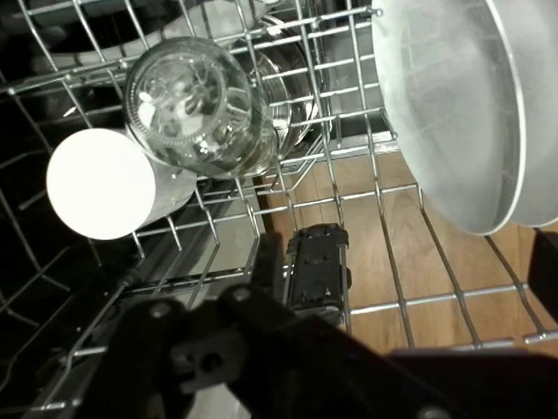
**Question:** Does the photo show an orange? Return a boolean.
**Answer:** False

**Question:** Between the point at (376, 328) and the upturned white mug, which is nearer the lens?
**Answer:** The upturned white mug.

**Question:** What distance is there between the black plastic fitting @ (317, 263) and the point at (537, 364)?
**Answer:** 31 cm.

